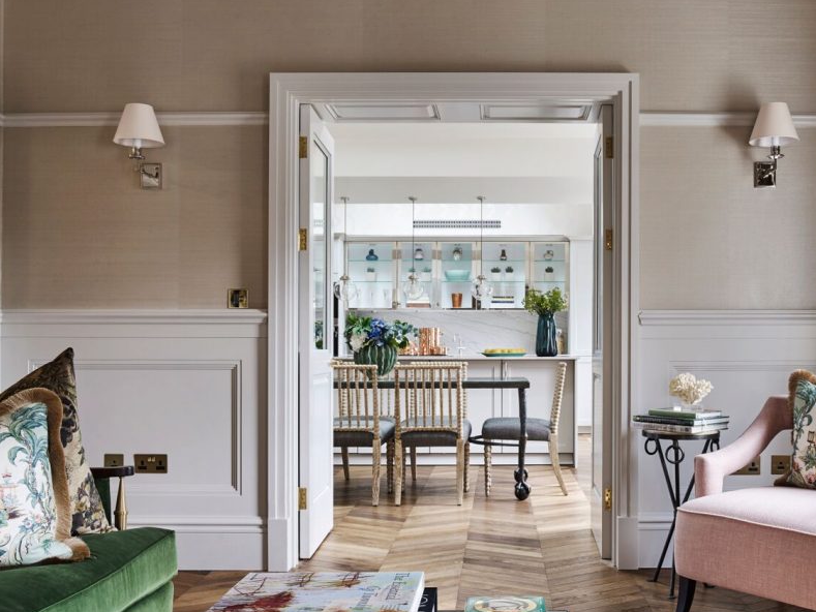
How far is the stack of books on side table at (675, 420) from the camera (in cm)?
381.2
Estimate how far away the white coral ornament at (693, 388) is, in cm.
388.3
